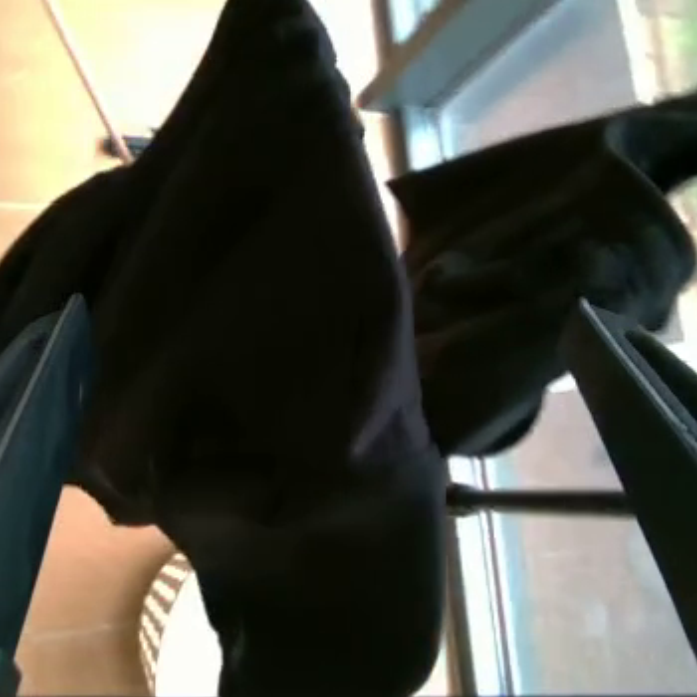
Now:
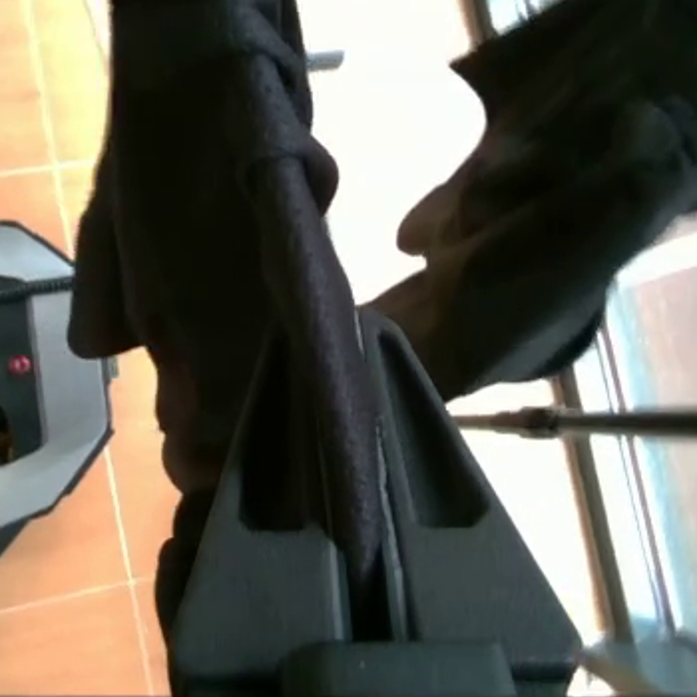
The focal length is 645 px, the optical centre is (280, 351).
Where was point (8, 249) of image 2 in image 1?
out of view
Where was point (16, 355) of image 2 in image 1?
out of view
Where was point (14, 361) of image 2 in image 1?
out of view
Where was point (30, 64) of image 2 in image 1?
out of view
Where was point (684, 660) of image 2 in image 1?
out of view
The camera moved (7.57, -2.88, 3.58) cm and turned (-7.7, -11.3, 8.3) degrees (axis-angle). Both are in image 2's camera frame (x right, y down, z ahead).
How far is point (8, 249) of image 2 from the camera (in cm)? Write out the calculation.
Same point in image 1: out of view, so can't triangulate
Depth by eye ≈ 105.2 cm
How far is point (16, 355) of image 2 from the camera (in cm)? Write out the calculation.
Same point in image 1: out of view, so can't triangulate
Depth by eye ≈ 100.4 cm
